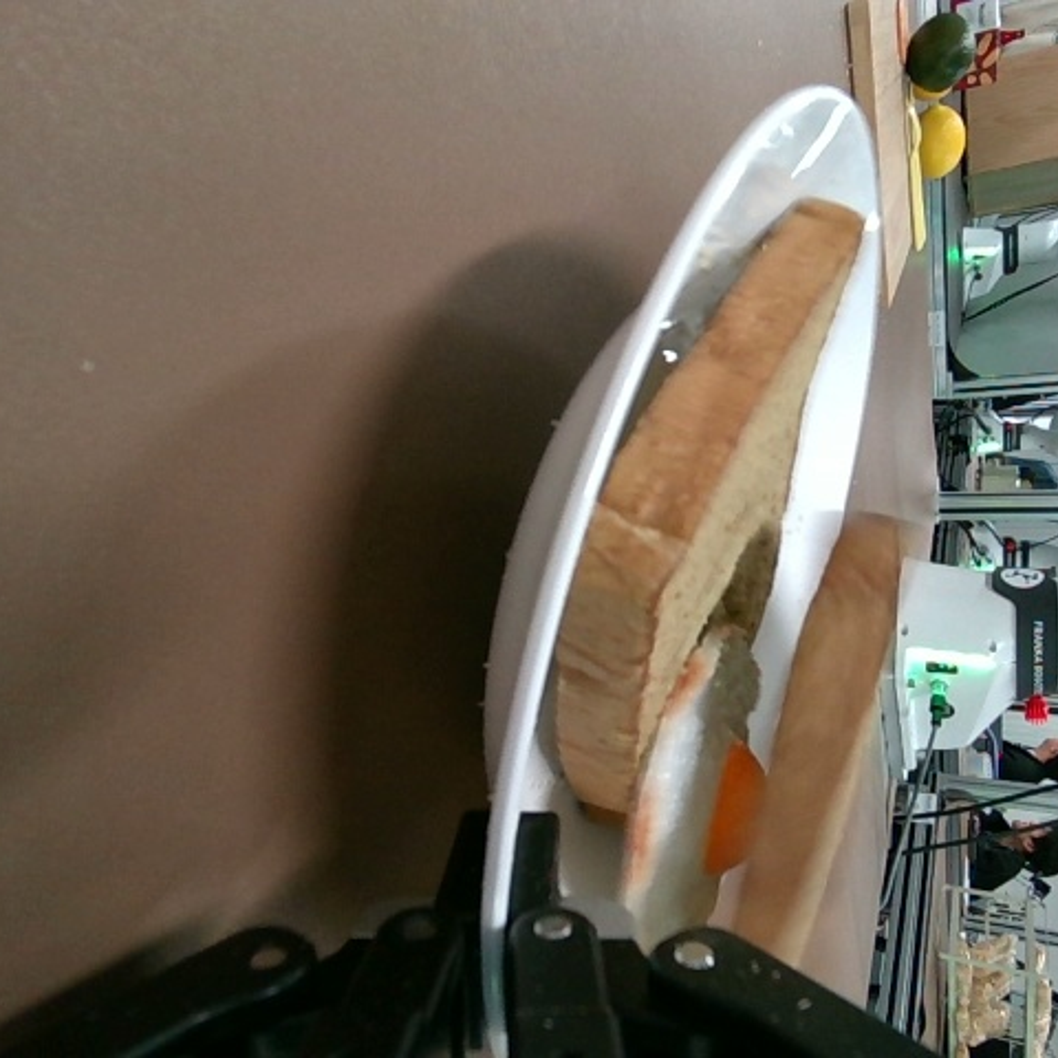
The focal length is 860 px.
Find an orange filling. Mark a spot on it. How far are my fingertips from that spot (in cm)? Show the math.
Where the fingertips would meet: pixel (506, 861), depth ≈ 16.4 cm
Orange filling: pixel (730, 805), depth ≈ 19.1 cm
Forward = object depth - fingertip depth = 19.1 - 16.4 = 2.7 cm
Right of the fingertips ≈ 4.8 cm
Down from the fingertips ≈ -0.3 cm
Distance = √(forward² + right² + down²) = √(2.7² + 4.8² + (-0.3)²) = 5.5 cm
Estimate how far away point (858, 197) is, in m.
0.209
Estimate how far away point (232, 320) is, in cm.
12.7
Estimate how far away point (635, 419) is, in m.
0.147
